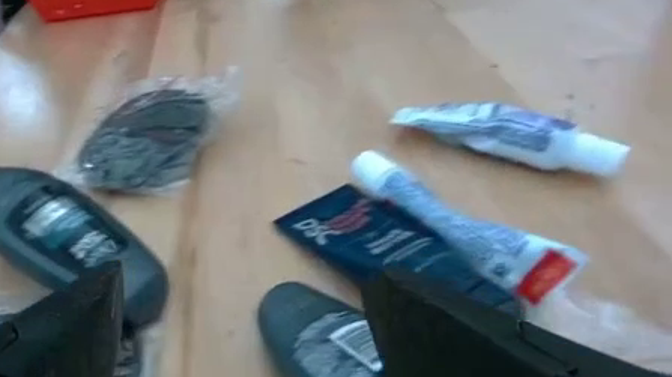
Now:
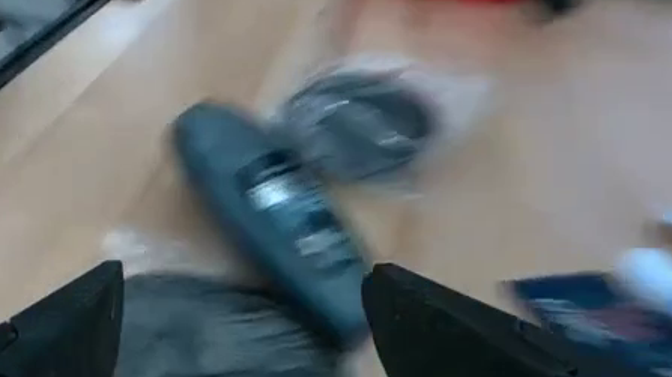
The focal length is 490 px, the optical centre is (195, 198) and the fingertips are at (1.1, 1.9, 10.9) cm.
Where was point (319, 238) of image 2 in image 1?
[90, 239]
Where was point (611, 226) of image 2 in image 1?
[355, 144]
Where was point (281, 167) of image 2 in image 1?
[51, 195]
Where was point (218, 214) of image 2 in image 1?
[10, 255]
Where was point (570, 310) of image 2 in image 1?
[316, 224]
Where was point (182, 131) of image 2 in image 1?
out of view
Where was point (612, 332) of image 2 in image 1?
[335, 230]
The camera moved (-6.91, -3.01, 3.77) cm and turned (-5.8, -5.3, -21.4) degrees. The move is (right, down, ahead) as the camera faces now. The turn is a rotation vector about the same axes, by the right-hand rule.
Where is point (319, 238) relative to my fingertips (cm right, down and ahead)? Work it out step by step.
In image 1: (90, 239)
Lens distortion: small
With the camera's turn undone = (90, 239) rotated by (5.8, 5.3, 21.4) degrees = (137, 158)
Disparity in x = 137 - 319 = -182 px
Pixels from centre = 137 - 195 = -58 px
Depth = (focal length * move right - pixels from centre * move ahead) / disparity = (490 * (-6.91) - (-58) * 3.77) / (-182) = (-3385.9 - (-218.66)) / (-182) = -3167.24 / (-182) = 17.4 cm
Right of the camera = (x - centre x) * depth / focal length = (319 - 195) * 17.4 / 490 = 4.4 cm
Down from the camera = (y - centre y) * depth / focal length = (238 - 198) * 17.4 / 490 = 1.4 cm
Offset = (right, down, depth) - fingertips = (4.4, 1.4, 17.4) - (1.1, 1.9, 10.9) = (3.3, -0.5, 6.5) cm
Is that point where the fingertips would close? no
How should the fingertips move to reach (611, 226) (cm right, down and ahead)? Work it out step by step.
In image 1: (355, 144)
Lens distortion: small
With the camera's turn undone = (355, 144) rotated by (5.8, 5.3, 21.4) degrees = (426, 166)
Disparity in x = 426 - 611 = -185 px
Pixels from centre = 426 - 195 = 231 px
Depth = (focal length * move right - pixels from centre * move ahead) / disparity = (490 * (-6.91) - 231 * 3.77) / (-185) = (-3385.9 - 870.87) / (-185) = -4256.77 / (-185) = 23.0 cm
Right of the camera ≈ 19.8 cm
Down from the camera ≈ 1.3 cm
Offset = (right, down, depth) - fingertips = (19.8, 1.3, 23.0) - (1.1, 1.9, 10.9) = (18.7, -0.6, 12.1) cm
Is that point where the fingertips would close? no
